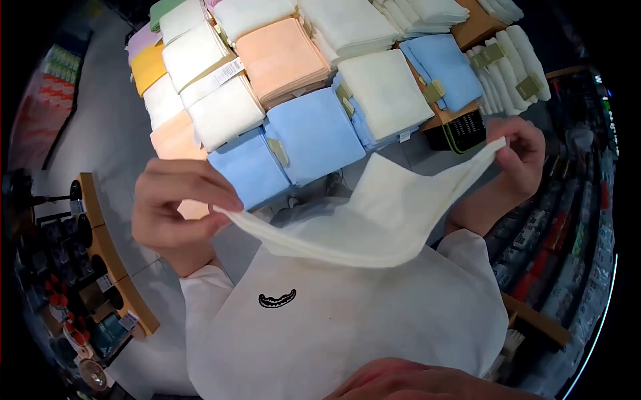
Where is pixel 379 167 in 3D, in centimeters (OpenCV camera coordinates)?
(13.3, -8.5, 41.1)

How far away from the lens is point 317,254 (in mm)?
150

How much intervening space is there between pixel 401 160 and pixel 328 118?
1.558 meters

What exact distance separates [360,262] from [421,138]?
6.335ft

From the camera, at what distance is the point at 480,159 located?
134mm

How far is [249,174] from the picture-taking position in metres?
0.501

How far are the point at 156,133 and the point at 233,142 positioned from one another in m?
0.278

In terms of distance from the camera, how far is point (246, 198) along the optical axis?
0.507 meters

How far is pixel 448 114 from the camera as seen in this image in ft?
1.209

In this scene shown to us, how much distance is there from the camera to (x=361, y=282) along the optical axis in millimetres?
275

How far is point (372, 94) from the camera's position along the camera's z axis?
354 millimetres

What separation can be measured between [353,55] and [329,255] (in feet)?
1.308

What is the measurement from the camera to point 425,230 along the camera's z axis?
0.143 metres

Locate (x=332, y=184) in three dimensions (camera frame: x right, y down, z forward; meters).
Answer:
(0.110, -0.162, 1.413)

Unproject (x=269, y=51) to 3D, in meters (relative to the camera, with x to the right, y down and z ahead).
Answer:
(-0.101, -0.345, 0.345)

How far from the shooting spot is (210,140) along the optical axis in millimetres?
420
